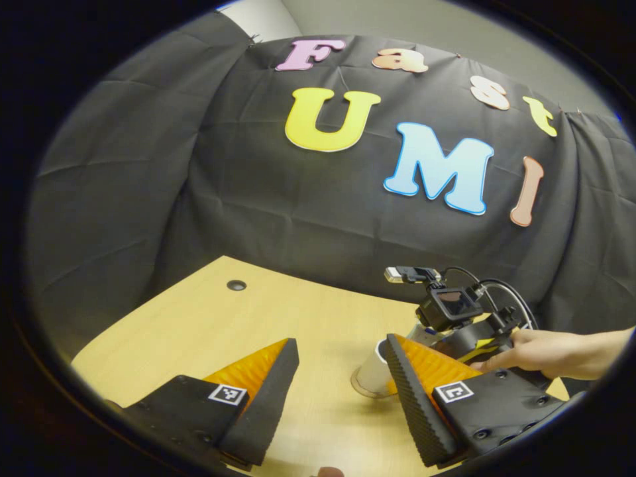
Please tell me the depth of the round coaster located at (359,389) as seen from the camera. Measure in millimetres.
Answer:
about 306 millimetres
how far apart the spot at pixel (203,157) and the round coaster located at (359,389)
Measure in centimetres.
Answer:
about 114.1 centimetres
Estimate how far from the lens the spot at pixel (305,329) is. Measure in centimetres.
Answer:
about 49.5 centimetres
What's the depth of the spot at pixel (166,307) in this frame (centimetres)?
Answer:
about 43.1 centimetres
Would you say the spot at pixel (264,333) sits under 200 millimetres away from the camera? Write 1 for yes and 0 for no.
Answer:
0
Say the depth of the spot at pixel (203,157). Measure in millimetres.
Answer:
about 849 millimetres
